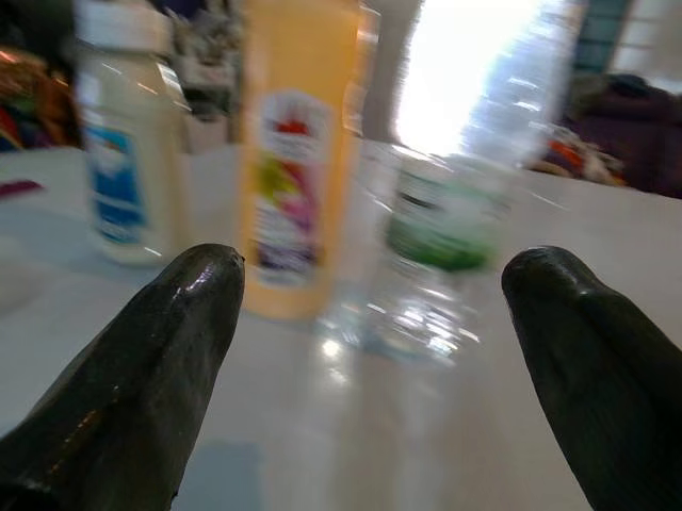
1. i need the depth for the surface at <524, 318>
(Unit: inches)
Approximately 3.7 inches.
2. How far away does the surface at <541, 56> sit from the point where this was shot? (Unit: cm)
I'd estimate 16.8 centimeters.
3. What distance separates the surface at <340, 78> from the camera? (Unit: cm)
I'd say 18.1 centimeters.
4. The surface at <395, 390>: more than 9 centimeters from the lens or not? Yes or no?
Yes
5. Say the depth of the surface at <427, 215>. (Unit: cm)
I'd estimate 18.7 centimeters.
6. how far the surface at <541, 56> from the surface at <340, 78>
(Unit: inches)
About 3.1 inches apart.
